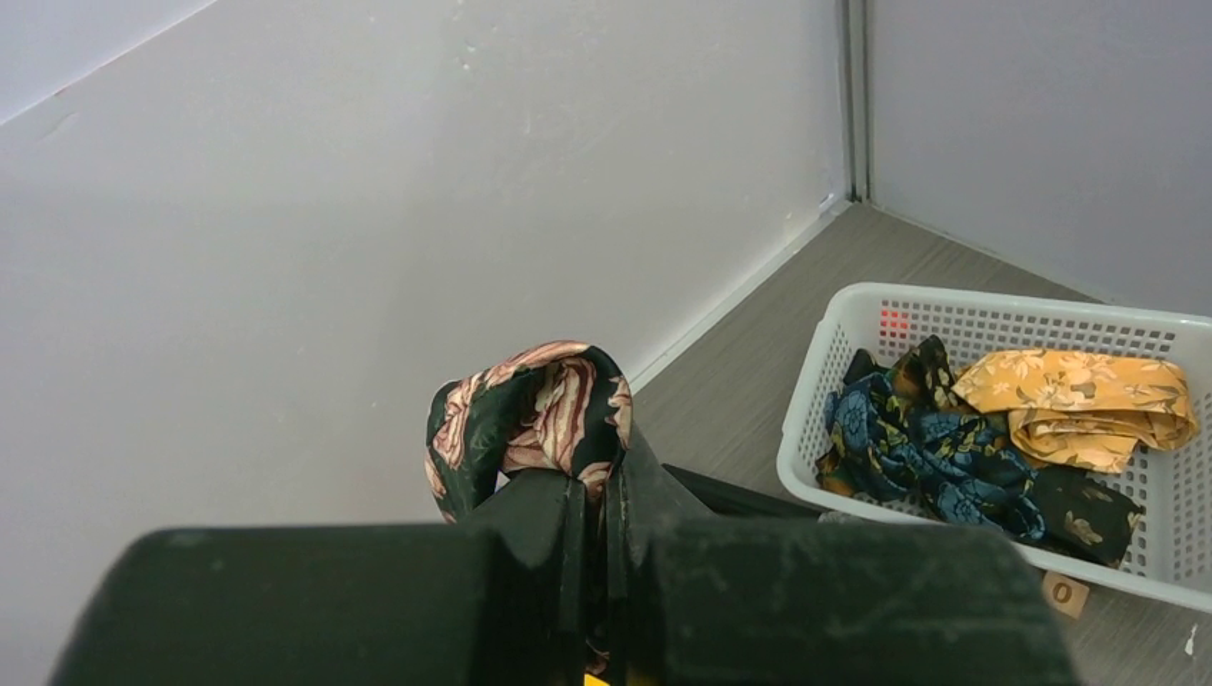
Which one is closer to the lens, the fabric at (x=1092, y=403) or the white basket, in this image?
fabric

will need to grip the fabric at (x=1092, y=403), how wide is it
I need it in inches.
4.3

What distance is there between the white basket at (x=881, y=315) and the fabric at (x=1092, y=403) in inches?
8.1

